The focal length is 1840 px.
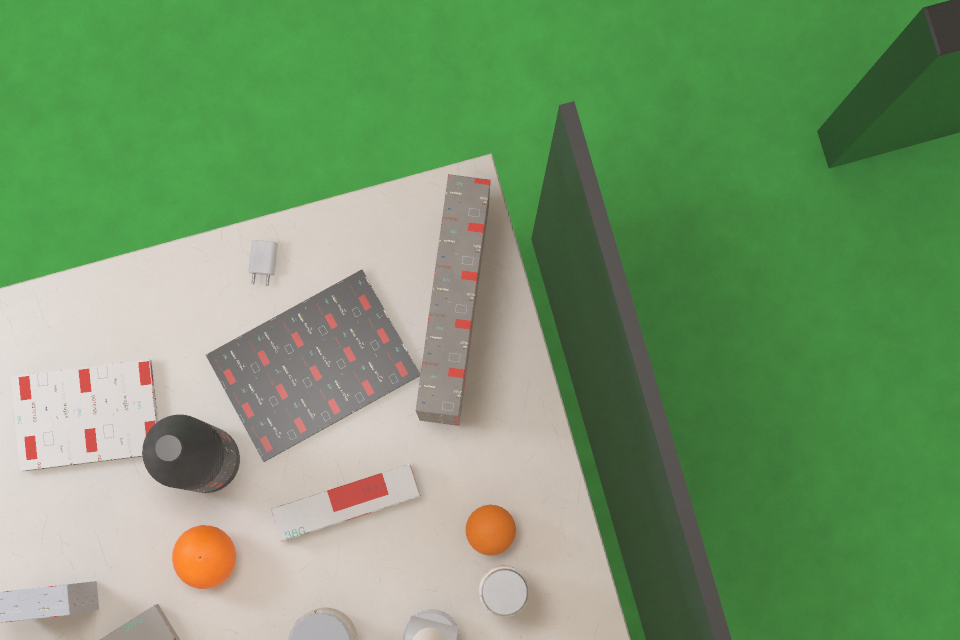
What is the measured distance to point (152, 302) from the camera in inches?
96.20

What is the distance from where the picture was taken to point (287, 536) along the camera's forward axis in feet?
7.78

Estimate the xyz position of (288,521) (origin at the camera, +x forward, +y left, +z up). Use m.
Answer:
(2.373, 0.248, -0.261)

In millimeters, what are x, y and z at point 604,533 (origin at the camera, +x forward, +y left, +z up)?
(3330, -226, -387)

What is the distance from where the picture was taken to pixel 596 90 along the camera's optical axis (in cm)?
342.7

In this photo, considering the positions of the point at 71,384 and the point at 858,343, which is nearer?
the point at 71,384

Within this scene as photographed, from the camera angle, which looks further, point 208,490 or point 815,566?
point 815,566

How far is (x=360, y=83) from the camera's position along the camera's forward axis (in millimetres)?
3425

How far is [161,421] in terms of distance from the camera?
2.19m

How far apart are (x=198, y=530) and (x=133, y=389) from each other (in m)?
0.21

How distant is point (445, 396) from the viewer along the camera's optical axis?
2.24 metres

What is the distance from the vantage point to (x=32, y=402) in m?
2.41

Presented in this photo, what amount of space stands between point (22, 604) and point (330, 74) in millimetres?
1475

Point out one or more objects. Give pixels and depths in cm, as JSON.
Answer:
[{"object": "book", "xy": [313, 365], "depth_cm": 242.5}, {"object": "plug", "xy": [263, 259], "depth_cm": 243.2}]

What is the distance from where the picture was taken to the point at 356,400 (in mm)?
2420

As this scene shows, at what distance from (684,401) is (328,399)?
1.10 meters

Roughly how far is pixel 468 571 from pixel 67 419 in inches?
22.12
